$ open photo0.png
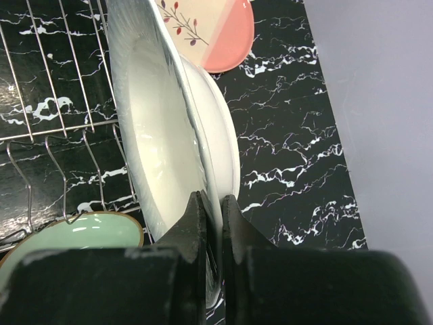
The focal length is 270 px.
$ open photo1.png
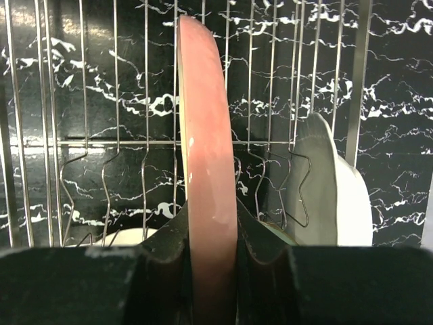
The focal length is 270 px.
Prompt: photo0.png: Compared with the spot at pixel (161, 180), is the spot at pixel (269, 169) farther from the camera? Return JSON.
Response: {"value": true}

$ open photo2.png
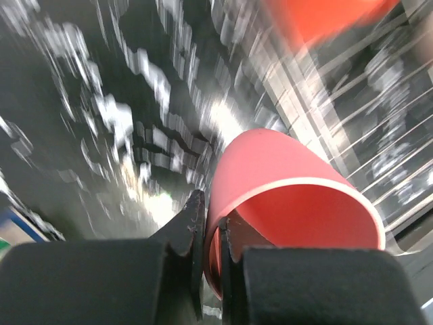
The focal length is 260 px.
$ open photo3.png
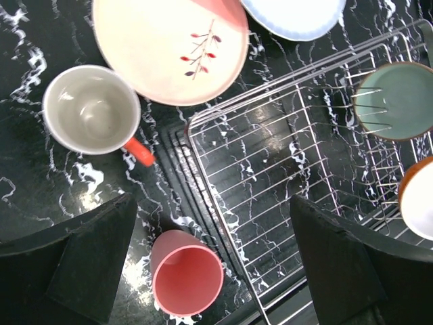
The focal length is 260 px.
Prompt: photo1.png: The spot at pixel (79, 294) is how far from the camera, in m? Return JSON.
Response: {"value_m": 0.031}

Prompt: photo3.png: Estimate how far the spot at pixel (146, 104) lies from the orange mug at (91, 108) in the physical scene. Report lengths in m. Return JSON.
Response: {"value_m": 0.068}

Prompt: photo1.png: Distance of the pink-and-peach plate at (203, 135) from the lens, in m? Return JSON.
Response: {"value_m": 0.084}

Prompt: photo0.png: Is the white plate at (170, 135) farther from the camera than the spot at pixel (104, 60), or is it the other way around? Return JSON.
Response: {"value": "spot at pixel (104, 60)"}

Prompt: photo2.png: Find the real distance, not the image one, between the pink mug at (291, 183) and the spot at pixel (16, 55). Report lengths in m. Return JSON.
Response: {"value_m": 0.283}

